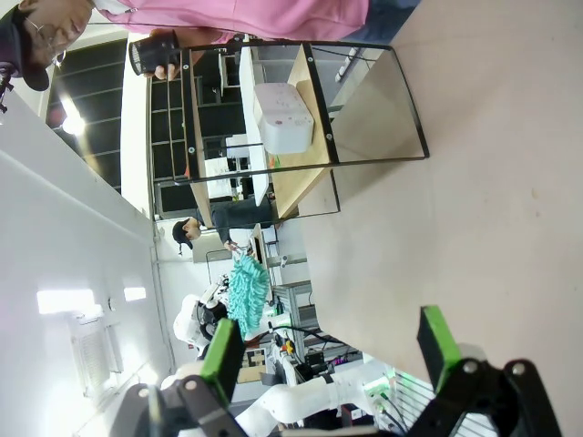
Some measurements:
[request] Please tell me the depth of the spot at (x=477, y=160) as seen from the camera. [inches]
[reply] 14.0 inches.
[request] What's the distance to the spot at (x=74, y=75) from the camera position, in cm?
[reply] 447.2 centimetres.
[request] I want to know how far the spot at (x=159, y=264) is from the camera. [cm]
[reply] 509.5 centimetres.
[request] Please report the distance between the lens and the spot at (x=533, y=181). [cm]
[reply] 27.5 centimetres.
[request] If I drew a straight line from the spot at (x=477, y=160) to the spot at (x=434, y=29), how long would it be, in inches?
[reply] 7.7 inches.
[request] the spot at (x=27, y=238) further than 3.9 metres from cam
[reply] No.
